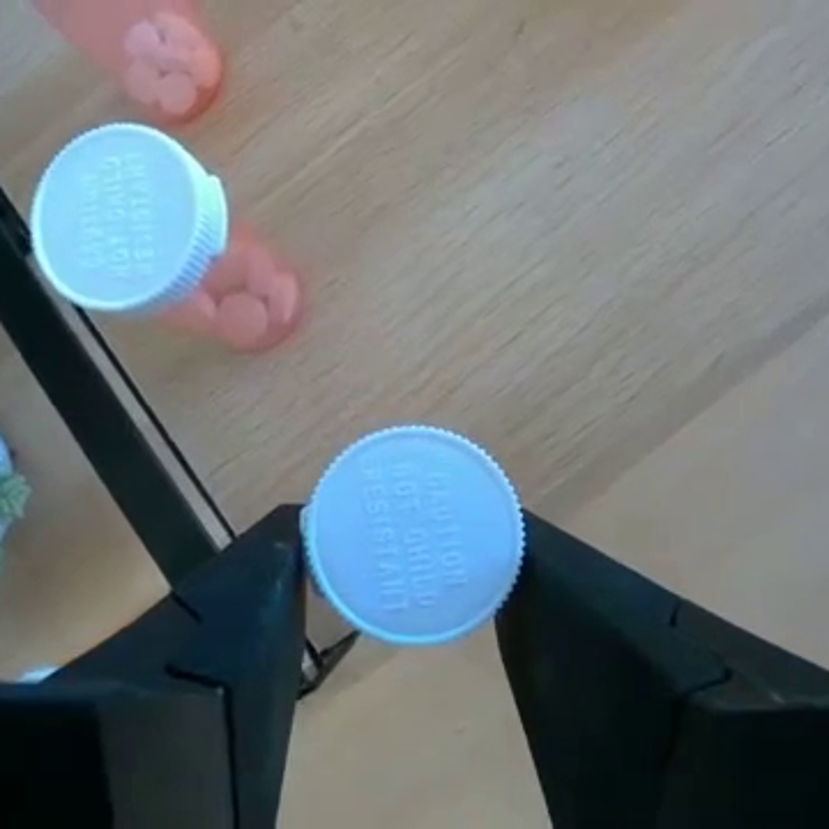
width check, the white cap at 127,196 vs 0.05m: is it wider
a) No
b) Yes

a) No

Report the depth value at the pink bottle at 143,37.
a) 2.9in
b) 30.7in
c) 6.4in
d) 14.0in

c) 6.4in

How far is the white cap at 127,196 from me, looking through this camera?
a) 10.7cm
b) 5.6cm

a) 10.7cm

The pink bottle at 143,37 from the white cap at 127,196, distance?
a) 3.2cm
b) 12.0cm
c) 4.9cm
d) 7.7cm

d) 7.7cm

